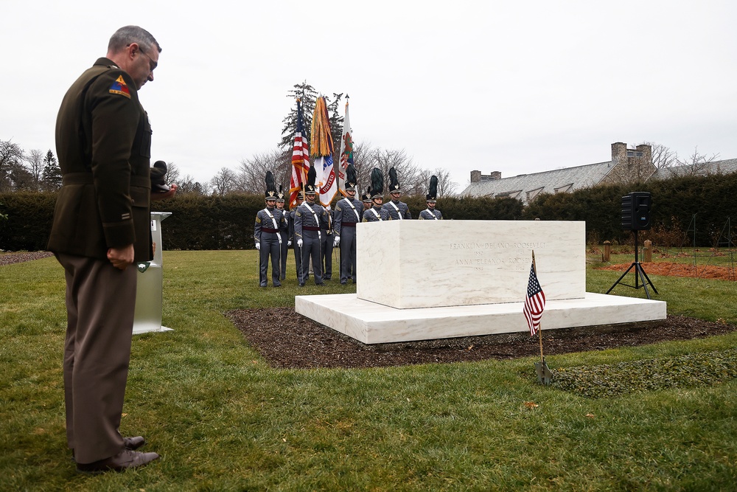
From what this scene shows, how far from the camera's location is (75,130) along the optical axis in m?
2.94

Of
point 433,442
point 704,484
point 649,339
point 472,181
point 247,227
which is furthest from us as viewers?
point 472,181

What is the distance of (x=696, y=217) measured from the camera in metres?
23.0

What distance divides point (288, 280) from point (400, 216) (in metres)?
3.21

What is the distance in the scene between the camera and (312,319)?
799cm

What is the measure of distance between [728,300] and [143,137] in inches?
383

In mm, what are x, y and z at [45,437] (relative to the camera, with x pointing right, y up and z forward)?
(-1998, -1180, 3543)

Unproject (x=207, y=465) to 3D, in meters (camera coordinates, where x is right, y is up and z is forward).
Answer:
(-0.88, -1.19, 3.12)

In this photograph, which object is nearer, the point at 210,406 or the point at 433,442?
the point at 433,442

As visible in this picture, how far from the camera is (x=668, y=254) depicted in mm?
20141

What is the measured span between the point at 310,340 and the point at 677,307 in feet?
19.5

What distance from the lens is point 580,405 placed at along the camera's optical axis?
4.06 meters

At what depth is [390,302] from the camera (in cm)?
734

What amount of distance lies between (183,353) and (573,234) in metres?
5.41

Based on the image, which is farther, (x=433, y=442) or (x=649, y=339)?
(x=649, y=339)

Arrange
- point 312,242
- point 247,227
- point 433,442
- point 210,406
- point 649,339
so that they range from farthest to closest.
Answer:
point 247,227, point 312,242, point 649,339, point 210,406, point 433,442

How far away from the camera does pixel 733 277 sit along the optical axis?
1267 centimetres

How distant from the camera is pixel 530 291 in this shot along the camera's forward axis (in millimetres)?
4867

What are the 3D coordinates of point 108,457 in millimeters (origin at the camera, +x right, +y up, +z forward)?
(-1352, -1101, 2982)

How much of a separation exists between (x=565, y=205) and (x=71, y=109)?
27358 mm

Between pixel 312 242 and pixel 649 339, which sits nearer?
pixel 649 339

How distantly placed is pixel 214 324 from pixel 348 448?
4.68 metres

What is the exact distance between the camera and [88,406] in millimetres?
2891
